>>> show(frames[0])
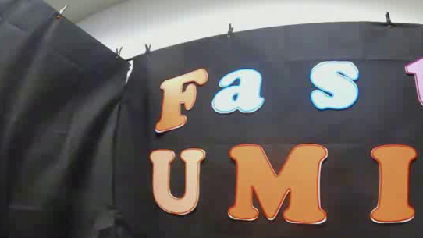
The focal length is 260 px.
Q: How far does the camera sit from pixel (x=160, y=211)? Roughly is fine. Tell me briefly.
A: The range from the camera to pixel (x=160, y=211) is 1114 mm.
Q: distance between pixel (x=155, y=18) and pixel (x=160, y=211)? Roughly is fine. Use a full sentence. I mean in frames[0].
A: Measured point to point, pixel (x=155, y=18) and pixel (x=160, y=211) are 2039 mm apart.
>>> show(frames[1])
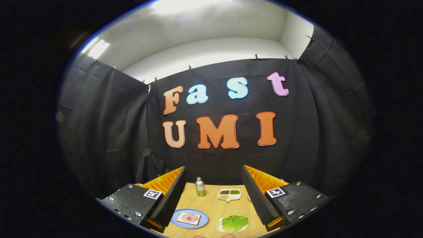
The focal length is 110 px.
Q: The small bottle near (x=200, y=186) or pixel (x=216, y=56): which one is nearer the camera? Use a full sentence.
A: Checking the small bottle near (x=200, y=186) against pixel (x=216, y=56), the one with less depth is the small bottle near (x=200, y=186).
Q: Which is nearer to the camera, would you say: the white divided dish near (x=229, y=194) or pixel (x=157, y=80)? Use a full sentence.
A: Between the white divided dish near (x=229, y=194) and pixel (x=157, y=80), the one more in the foreground is the white divided dish near (x=229, y=194).
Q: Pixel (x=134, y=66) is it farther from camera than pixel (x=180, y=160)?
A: yes
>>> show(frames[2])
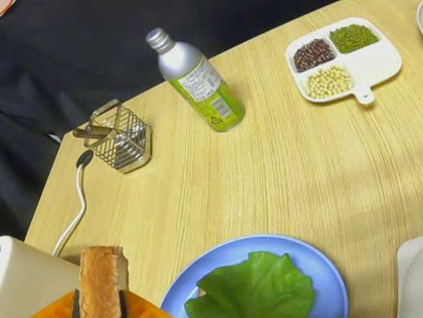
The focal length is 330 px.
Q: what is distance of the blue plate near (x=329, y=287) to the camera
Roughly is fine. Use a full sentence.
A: The distance from the camera to the blue plate near (x=329, y=287) is 271 mm.
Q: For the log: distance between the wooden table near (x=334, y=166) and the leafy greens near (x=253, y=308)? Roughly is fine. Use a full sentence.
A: From the wooden table near (x=334, y=166) to the leafy greens near (x=253, y=308) it is 201 mm.
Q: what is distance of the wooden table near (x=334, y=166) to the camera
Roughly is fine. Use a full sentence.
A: Measured from the camera, the wooden table near (x=334, y=166) is 377 mm away.
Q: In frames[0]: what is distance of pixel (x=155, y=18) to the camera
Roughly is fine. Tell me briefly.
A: In camera coordinates, pixel (x=155, y=18) has a depth of 2322 mm.
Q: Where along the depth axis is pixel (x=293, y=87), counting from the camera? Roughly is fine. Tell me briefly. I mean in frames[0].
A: The range from the camera to pixel (x=293, y=87) is 1028 mm.
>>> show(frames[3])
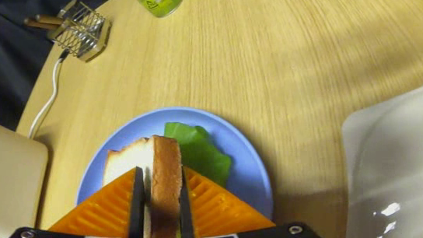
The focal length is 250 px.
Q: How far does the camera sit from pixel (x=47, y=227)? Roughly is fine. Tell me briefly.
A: The depth of pixel (x=47, y=227) is 297 mm.
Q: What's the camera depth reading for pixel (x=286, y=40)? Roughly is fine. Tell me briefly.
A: Pixel (x=286, y=40) lies at roughly 234 mm from the camera.
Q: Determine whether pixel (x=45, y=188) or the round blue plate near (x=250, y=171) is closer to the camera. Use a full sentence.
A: Comparing pixel (x=45, y=188) with the round blue plate near (x=250, y=171), the nearer to the camera is the round blue plate near (x=250, y=171).
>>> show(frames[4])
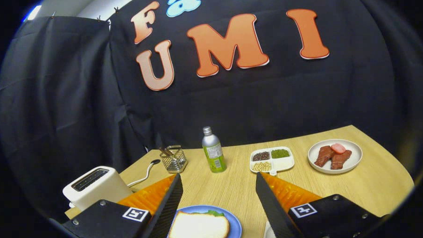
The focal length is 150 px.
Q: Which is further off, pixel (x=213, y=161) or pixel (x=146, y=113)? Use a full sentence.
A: Of pixel (x=213, y=161) and pixel (x=146, y=113), the one farther from the camera is pixel (x=146, y=113).
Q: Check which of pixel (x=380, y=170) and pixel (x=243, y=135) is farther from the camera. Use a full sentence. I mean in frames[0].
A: When pixel (x=380, y=170) and pixel (x=243, y=135) are compared by camera distance, the farther is pixel (x=243, y=135).
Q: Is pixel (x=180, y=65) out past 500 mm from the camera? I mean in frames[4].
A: yes
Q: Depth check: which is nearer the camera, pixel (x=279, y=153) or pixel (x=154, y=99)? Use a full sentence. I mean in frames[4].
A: Checking pixel (x=279, y=153) against pixel (x=154, y=99), the one with less depth is pixel (x=279, y=153).
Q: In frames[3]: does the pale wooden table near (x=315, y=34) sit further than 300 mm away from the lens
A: no
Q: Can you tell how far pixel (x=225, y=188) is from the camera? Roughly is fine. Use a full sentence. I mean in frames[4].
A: Judging by eye, pixel (x=225, y=188) is 456 mm from the camera.
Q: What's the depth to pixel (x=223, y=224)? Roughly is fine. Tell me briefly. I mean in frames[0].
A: The picture puts pixel (x=223, y=224) at a depth of 924 mm.
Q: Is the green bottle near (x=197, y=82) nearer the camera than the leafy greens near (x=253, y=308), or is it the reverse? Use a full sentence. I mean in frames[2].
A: Comparing the green bottle near (x=197, y=82) and the leafy greens near (x=253, y=308), the smaller distance from the camera belongs to the leafy greens.
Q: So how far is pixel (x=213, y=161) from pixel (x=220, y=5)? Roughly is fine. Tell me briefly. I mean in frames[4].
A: The Euclidean distance from pixel (x=213, y=161) to pixel (x=220, y=5) measures 872 mm.
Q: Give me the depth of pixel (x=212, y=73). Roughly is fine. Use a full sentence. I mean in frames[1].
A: Relative to the camera, pixel (x=212, y=73) sits at a depth of 1087 mm.
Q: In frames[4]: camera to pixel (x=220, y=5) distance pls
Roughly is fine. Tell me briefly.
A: Pixel (x=220, y=5) sits 596 mm from the camera.
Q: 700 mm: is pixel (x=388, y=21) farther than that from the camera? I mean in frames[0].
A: yes
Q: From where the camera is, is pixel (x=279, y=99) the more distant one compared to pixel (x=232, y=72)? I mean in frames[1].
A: no
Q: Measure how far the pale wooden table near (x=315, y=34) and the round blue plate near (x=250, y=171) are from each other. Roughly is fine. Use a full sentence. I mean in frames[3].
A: The pale wooden table near (x=315, y=34) and the round blue plate near (x=250, y=171) are 154 mm apart.
